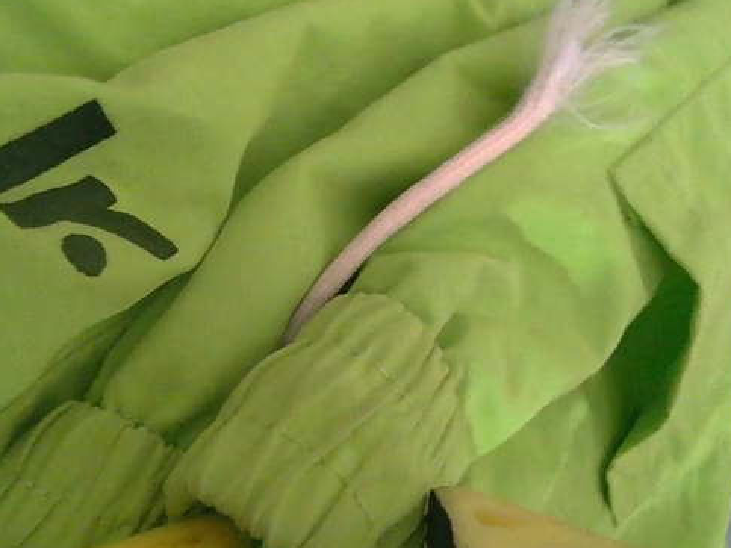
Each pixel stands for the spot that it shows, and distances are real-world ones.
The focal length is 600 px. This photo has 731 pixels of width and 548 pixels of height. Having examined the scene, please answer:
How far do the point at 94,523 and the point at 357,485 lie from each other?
0.137ft

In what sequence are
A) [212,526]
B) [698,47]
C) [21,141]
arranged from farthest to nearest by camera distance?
[698,47]
[21,141]
[212,526]

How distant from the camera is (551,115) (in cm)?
15.4

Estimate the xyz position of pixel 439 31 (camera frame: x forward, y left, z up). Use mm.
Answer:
(163, -20, 65)

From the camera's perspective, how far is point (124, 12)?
11.7 centimetres

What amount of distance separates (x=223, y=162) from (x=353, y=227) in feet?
0.102

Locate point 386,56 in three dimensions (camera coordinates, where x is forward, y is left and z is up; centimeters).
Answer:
(15.5, -0.5, 5.5)

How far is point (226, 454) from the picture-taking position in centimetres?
8.6

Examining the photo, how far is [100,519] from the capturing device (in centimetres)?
8.9

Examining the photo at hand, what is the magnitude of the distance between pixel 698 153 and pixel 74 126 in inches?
7.25

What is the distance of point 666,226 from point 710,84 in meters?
0.052

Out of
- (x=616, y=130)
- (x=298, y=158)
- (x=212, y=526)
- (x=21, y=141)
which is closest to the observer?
(x=212, y=526)

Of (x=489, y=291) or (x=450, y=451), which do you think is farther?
(x=489, y=291)

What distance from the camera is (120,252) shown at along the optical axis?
0.105 m

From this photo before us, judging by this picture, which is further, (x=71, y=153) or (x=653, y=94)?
(x=653, y=94)

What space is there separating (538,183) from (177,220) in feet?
0.287

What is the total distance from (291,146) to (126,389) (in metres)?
0.068

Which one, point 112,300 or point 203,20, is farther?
point 203,20

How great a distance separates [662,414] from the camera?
0.689 ft

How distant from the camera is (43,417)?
102 mm

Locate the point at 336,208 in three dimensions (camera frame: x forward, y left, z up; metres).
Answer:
(0.129, 0.006, 0.014)

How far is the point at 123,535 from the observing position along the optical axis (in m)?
0.089

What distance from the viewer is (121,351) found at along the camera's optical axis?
11.3cm
